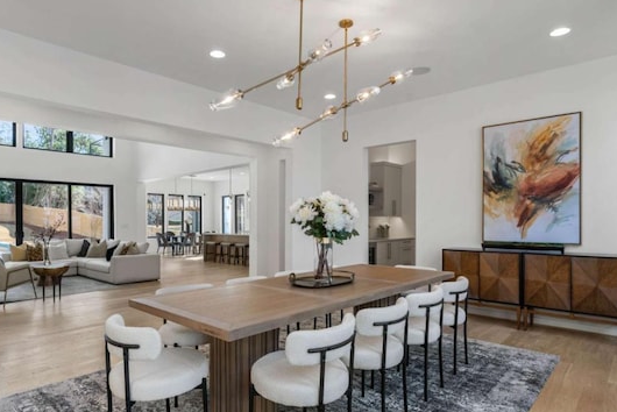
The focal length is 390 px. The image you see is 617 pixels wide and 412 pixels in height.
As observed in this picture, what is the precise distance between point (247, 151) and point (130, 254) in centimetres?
339

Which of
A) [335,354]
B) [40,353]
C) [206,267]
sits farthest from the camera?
[206,267]

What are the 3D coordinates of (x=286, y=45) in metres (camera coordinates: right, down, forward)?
(-0.22, -1.62, 4.03)

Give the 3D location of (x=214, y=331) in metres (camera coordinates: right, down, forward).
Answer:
(-0.46, 0.61, 1.85)

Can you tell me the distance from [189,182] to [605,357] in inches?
592

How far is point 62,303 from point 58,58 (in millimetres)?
3895

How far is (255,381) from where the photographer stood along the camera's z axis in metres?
2.05

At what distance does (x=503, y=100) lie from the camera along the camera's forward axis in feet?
17.0

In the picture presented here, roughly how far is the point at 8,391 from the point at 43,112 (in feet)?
13.5

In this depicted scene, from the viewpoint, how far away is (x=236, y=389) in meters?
2.34

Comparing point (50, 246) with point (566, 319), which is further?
point (50, 246)

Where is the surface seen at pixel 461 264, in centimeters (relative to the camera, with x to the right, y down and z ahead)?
(194, 75, 502)

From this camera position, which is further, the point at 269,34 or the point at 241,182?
the point at 241,182

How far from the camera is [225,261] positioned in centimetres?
1196

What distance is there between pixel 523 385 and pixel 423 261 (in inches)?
110

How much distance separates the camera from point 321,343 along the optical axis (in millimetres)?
1869

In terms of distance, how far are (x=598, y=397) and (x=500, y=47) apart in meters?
3.30

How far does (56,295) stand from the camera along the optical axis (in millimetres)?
6593

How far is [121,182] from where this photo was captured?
1169 cm

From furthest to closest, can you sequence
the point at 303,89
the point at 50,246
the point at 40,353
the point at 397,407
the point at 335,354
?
the point at 50,246 > the point at 303,89 > the point at 40,353 > the point at 397,407 > the point at 335,354

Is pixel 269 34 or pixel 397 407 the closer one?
pixel 397 407

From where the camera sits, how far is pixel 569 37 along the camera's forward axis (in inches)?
157

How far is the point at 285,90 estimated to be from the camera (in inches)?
215
